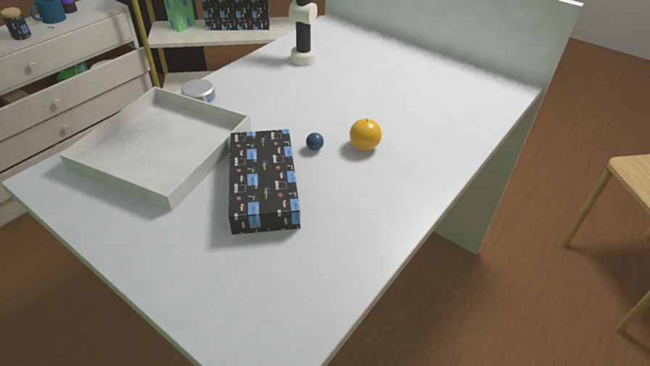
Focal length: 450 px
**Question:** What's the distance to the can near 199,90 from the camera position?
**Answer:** Roughly 1.167 metres

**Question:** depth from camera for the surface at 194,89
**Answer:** Roughly 1.169 metres

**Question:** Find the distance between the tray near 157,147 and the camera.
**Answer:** Roughly 1.047 metres

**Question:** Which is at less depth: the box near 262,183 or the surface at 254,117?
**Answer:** The box near 262,183

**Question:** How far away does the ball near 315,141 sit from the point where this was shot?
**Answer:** Roughly 1.025 metres

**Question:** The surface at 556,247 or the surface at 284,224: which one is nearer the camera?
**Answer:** The surface at 284,224

